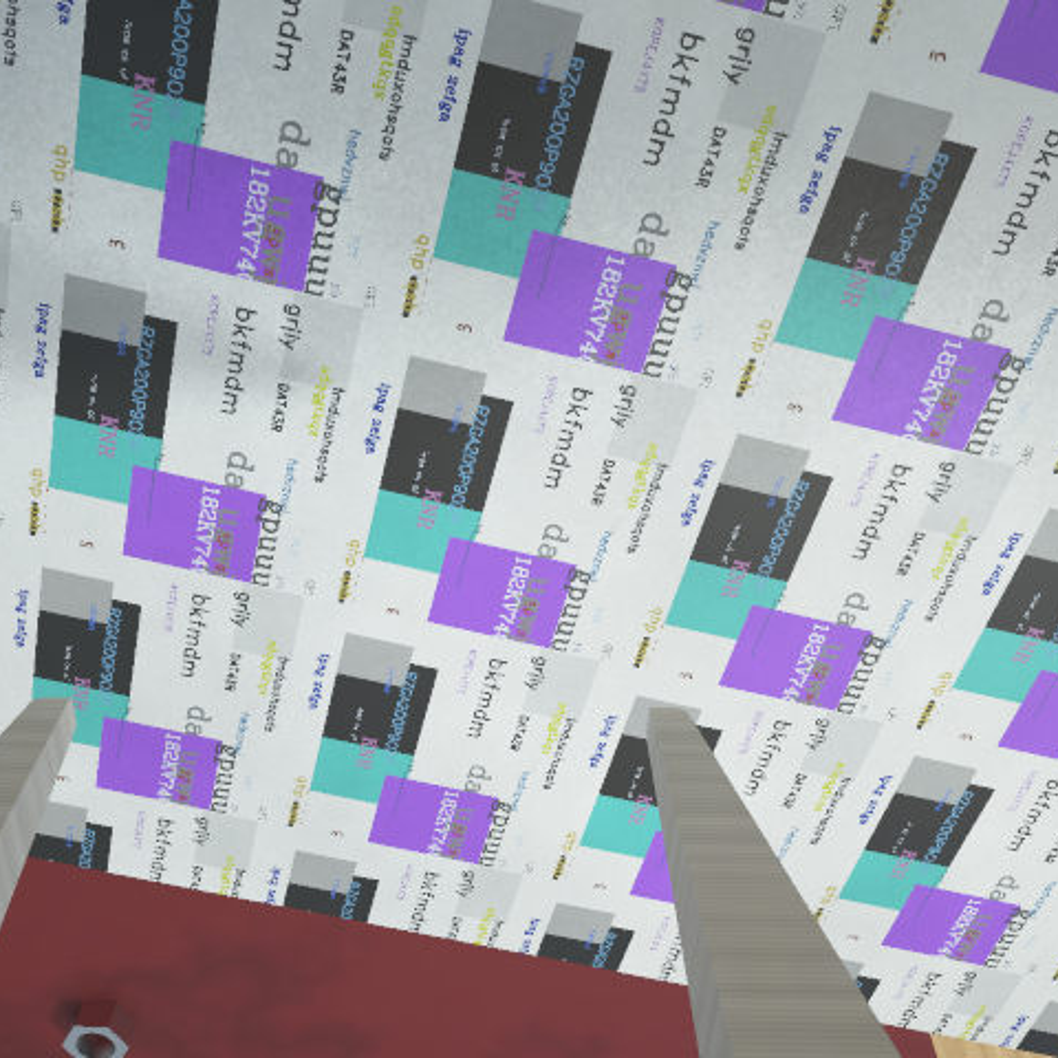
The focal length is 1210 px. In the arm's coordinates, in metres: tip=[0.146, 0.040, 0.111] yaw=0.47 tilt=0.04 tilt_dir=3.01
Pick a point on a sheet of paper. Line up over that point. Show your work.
Sheet of paper: pixel (499, 457)
Spot straight below the gripper: (410, 436)
Error right in the image ≈ 0.014 m
Error up in the image ≈ -0.003 m
Image right, in the arm's axes = (cos(yaw), sin(yaw)) = (cos(0.47), sin(0.47)) = (0.892, 0.453)
Image up, in the arm's axes = (-sin(yaw), cos(yaw)) = (-0.453, 0.892)
Move = error right × image right + error up × image up = 0.014 × (0.892, 0.453) + (-0.003) × (-0.453, 0.892) = (0.014, 0.004) m
New position = tip + move = (0.146, 0.040) + (0.014, 0.004) = (0.160, 0.044) m
Length of the move = √(0.014² + 0.004²) = 0.015 m
Lined up before the move (within 0.02 m)? 0.015 < 0.02, so yes
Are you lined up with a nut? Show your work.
Nut: pixel (100, 1030)
Spot straight below the gripper: (410, 436)
Error right in the image ≈ -0.067 m
Error up in the image ≈ -0.140 m
Image right, in the arm's axes = (cos(yaw), sin(yaw)) = (cos(0.47), sin(0.47)) = (0.892, 0.453)
Image up, in the arm's axes = (-sin(yaw), cos(yaw)) = (-0.453, 0.892)
Move = error right × image right + error up × image up = -0.067 × (0.892, 0.453) + (-0.140) × (-0.453, 0.892) = (0.004, -0.155) m
New position = tip + move = (0.146, 0.040) + (0.004, -0.155) = (0.150, -0.115) m
Length of the move = √(0.004² + (-0.155)²) = 0.155 m
Lined up (within 0.02 m)? 0.155 ≥ 0.02, so no
